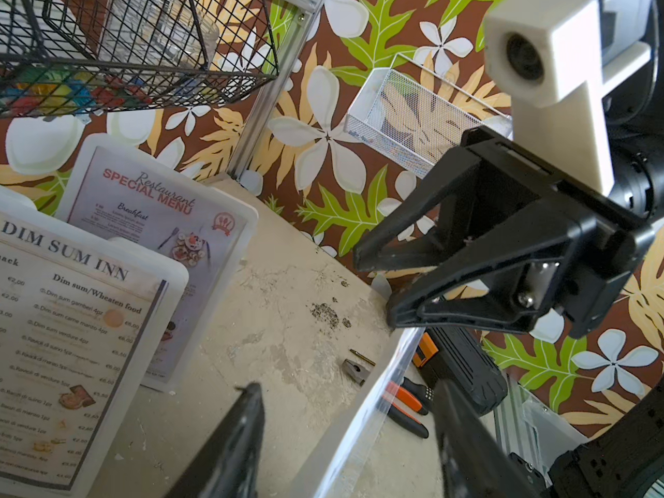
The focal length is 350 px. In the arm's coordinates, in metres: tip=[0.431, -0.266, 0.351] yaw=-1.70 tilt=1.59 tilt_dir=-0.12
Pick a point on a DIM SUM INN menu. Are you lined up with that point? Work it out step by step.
DIM SUM INN menu: at (20, 313)
Spot straight below the gripper: (288, 484)
Gap right in the picture ~ -0.160 m
Gap up in the picture ~ 0.122 m
Picture right, in the arm's axes = (cos(yaw), sin(yaw)) = (cos(-1.70), sin(-1.70)) = (-0.129, -0.992)
Picture up, in the arm's axes = (-sin(yaw), cos(yaw)) = (0.992, -0.129)
Move = gap right * picture right + gap up * picture up = -0.160 * (-0.129, -0.992) + 0.122 * (0.992, -0.129) = (0.142, 0.143) m
New position = tip + move = (0.431, -0.266) + (0.142, 0.143) = (0.573, -0.123) m
Length of the move = sqrt(0.142**2 + 0.143**2) = 0.202 m
Lined up (within 0.02 m)? 0.202 >= 0.02, so no
